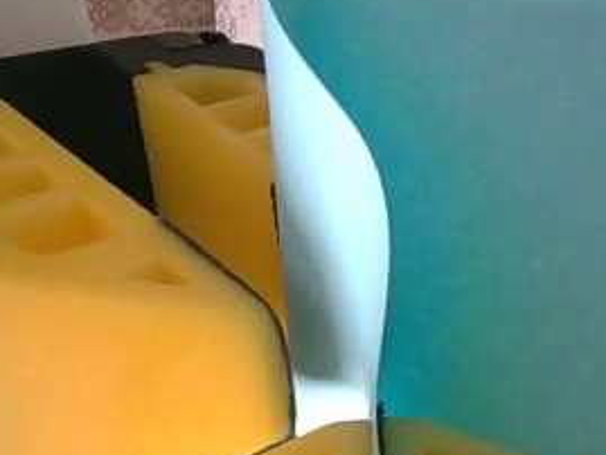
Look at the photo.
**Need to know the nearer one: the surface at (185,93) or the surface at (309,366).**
The surface at (309,366).

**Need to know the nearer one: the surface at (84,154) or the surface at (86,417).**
The surface at (86,417).

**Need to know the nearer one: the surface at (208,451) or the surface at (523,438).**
The surface at (208,451).

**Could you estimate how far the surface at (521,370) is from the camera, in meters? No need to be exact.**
0.14 meters.

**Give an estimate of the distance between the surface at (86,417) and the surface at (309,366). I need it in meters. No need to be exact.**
0.03 meters.

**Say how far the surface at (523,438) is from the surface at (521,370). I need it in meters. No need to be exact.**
0.01 meters.

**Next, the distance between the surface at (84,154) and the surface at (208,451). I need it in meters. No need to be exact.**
0.08 meters.

